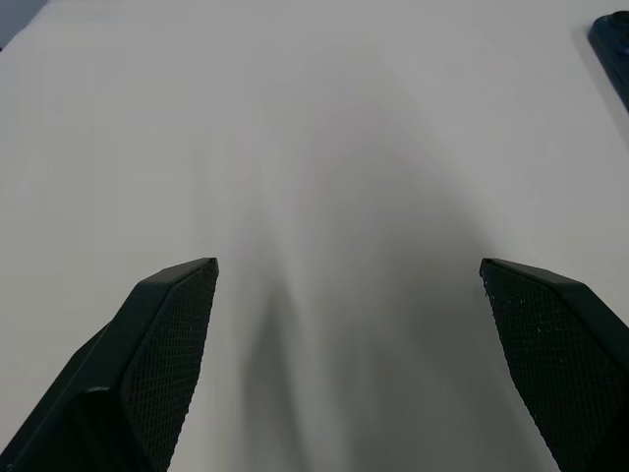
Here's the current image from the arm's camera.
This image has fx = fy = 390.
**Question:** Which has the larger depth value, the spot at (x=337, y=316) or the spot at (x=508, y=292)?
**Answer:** The spot at (x=337, y=316).

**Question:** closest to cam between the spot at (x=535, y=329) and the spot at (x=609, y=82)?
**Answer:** The spot at (x=535, y=329).

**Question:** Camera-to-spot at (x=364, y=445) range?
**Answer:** 11.6 centimeters.

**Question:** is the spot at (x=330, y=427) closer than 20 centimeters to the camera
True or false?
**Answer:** True.

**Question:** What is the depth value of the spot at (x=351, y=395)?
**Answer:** 12.4 centimeters.

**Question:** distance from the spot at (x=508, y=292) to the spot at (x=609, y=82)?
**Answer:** 16.2 centimeters.

